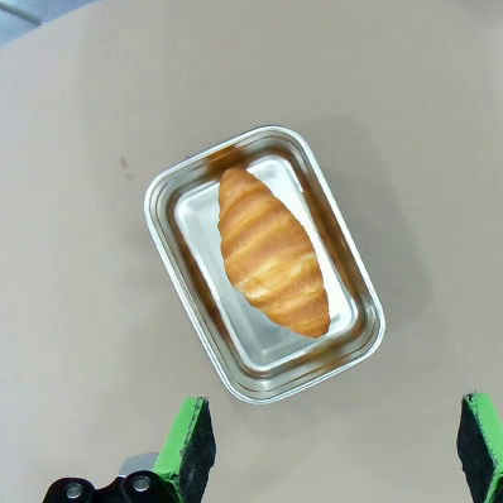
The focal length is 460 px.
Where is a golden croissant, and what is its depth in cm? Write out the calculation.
Location: (268, 253)
Edges: (246, 171), (288, 328)
Span in pixels = √((288 - 246)² + (328 - 171)²) = 163 px
Physical span ≈ 12.5 cm
Depth = focal length × physical span / span in pixels = 460 × 12.5 / 163 = 35.3 cm
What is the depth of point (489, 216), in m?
0.388
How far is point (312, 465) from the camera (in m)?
0.391
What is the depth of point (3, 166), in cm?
34.0
